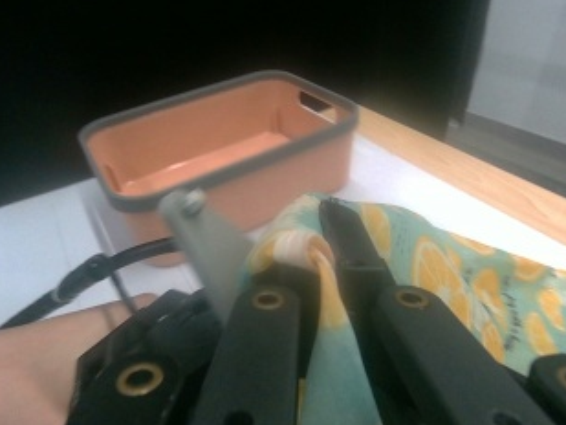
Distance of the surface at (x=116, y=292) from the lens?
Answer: 35.4 cm.
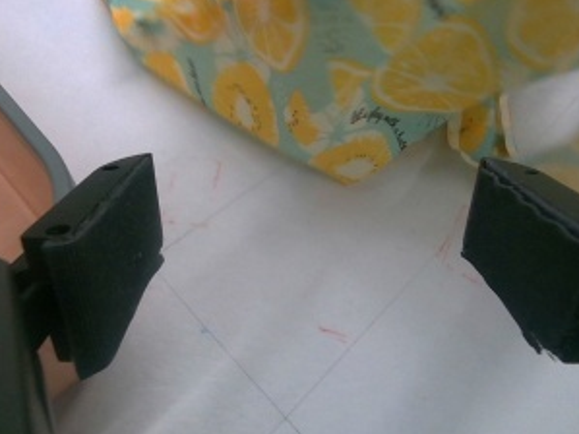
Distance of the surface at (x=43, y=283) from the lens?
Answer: 7.3 cm.
